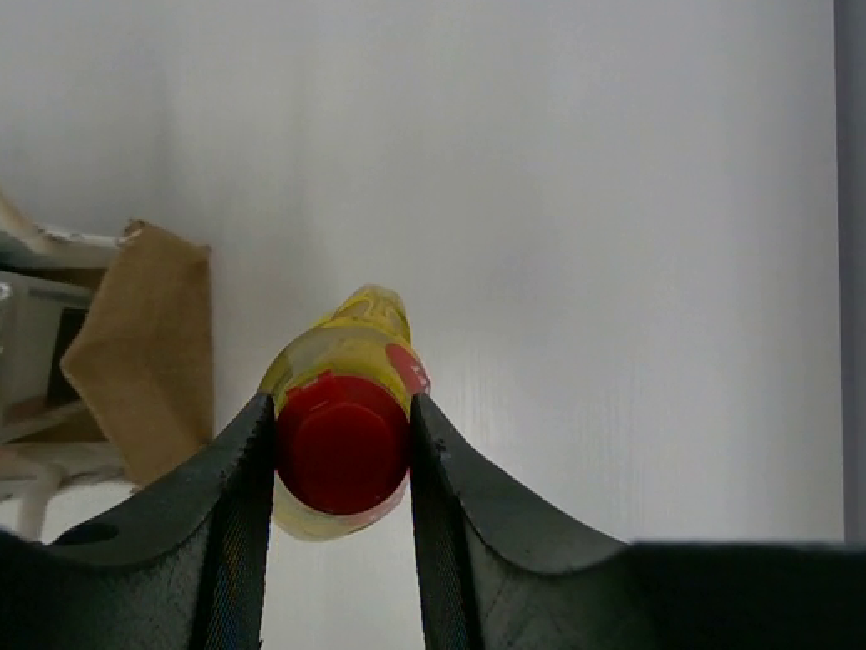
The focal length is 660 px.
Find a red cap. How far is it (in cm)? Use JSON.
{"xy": [343, 426], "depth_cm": 12.9}
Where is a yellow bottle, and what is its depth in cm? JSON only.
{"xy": [343, 383], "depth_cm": 13.3}
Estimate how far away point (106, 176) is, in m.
0.43
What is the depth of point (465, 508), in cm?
8.5
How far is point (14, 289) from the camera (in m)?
0.27
